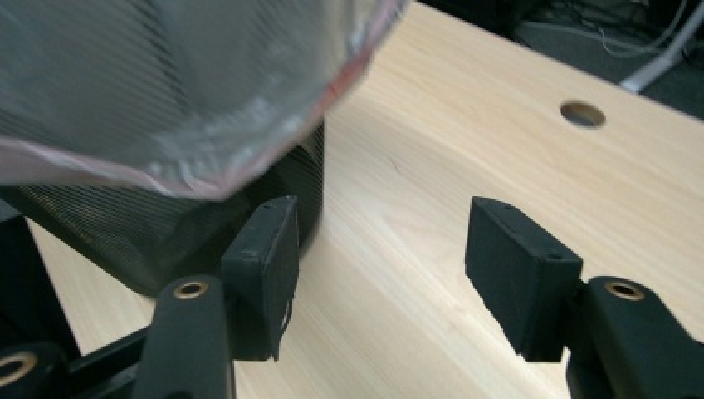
Compare the depth of the spot at <87, 301> and the bin wall seen at <125, 233>. Which is farther?
The spot at <87, 301>.
is the spot at <553, 278> further away than 10 cm from cam
No.
Tell me the distance between the spot at <553, 278> and the bin wall seen at <125, 233>. [centimetres]
Roughly 20.9 cm.
I want to know how far the spot at <226, 266> is from the spot at <87, 301>. [centimetres]
Roughly 28.2 cm.
Estimate how far from the lens the spot at <226, 266> is. [centimetres]
Roughly 7.0 cm.
Of the spot at <261, 243> and the spot at <699, 248>, which is a longer way from the camera?
The spot at <699, 248>.
